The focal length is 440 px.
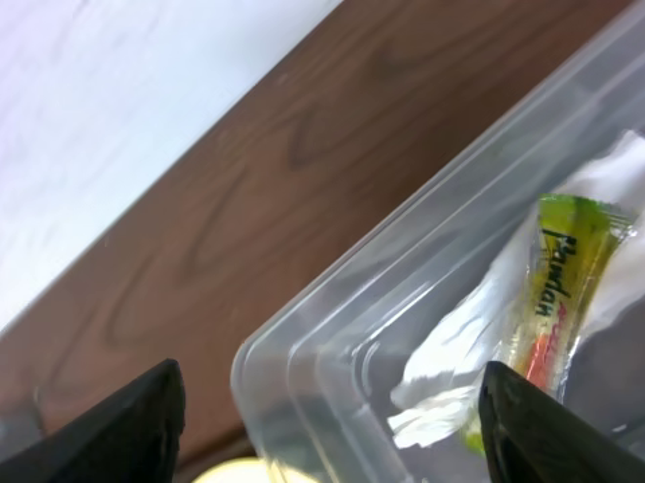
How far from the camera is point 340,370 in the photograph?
0.281 meters

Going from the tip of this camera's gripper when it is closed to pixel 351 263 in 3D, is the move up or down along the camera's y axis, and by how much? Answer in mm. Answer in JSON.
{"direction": "up", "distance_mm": 24}

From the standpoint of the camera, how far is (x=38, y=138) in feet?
1.097

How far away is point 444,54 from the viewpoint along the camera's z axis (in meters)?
0.305

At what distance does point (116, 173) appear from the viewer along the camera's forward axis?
1.295ft

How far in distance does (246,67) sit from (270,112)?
43 mm

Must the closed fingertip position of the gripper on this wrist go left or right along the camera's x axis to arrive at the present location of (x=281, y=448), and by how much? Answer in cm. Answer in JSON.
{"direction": "left", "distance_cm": 1.9}

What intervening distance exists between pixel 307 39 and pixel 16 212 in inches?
11.51

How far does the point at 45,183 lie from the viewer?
368mm

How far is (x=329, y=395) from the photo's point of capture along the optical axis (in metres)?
0.276

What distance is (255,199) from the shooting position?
1.173 feet

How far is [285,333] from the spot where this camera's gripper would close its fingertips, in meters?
0.113

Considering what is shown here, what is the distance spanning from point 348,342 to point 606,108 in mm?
186

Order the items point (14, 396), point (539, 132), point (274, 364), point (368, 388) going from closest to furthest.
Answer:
point (539, 132) → point (274, 364) → point (368, 388) → point (14, 396)

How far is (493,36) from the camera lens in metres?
0.290

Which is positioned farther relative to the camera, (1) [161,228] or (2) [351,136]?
(1) [161,228]

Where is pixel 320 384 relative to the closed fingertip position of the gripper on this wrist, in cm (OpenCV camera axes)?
(-0.2, 5.3, 17.2)

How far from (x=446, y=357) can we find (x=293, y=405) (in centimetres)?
8.5

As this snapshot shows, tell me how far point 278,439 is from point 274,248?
0.164 m

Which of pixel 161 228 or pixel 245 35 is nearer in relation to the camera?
pixel 245 35

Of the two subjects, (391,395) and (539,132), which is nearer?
(539,132)

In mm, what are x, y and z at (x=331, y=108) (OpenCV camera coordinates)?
(7, -105, 341)

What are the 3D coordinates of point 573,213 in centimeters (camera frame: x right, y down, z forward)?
(12.1, -1.3, 20.8)

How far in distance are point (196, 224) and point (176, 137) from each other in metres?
0.083

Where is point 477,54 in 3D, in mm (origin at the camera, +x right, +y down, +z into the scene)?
(105, -127, 293)

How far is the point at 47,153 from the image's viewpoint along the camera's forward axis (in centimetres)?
34.8

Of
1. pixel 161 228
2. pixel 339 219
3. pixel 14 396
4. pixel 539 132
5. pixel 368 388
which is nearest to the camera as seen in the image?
pixel 539 132
